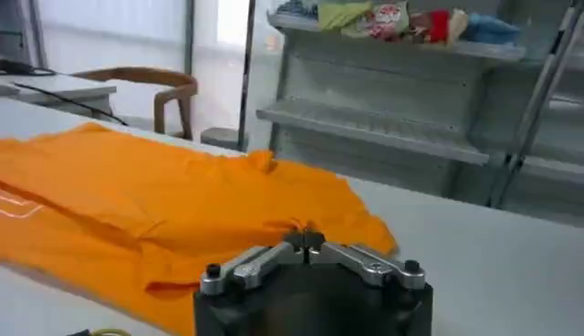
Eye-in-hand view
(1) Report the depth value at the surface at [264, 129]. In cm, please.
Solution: 143.3 centimetres.
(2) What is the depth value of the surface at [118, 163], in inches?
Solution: 17.3 inches.
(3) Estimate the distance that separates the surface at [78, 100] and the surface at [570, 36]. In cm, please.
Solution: 142.3 centimetres.
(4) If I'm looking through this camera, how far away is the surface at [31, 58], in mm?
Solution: 2146 millimetres.
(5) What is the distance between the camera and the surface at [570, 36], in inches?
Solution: 33.1 inches.
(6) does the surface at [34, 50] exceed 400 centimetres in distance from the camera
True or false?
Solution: False.
